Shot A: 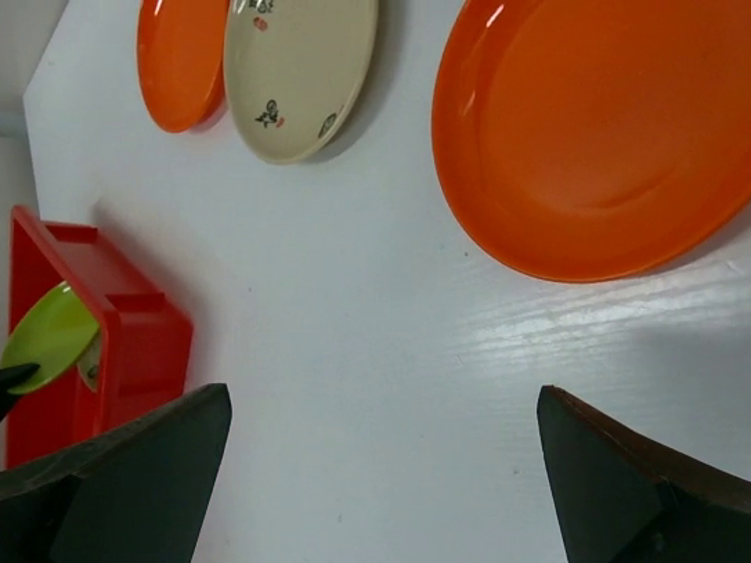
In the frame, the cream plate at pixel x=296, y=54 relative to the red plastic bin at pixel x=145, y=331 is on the right.
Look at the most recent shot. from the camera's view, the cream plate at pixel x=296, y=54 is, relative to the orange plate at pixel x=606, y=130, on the left.
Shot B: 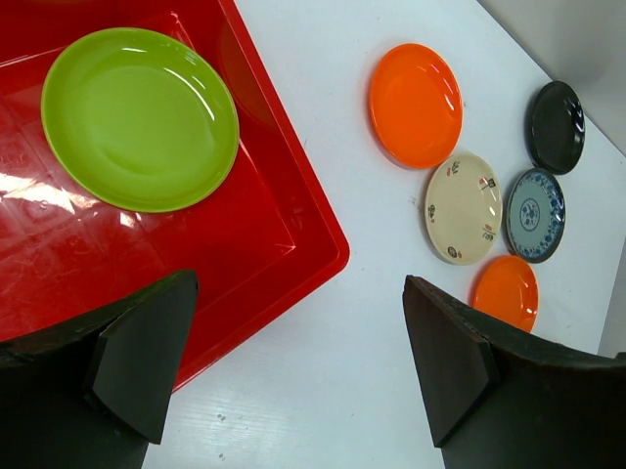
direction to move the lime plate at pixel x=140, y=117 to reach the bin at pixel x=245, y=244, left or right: right
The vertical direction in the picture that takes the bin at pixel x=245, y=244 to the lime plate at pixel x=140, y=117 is up.
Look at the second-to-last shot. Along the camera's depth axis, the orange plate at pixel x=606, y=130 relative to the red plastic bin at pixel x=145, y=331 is closer.
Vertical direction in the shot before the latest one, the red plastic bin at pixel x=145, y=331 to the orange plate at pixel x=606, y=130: up.
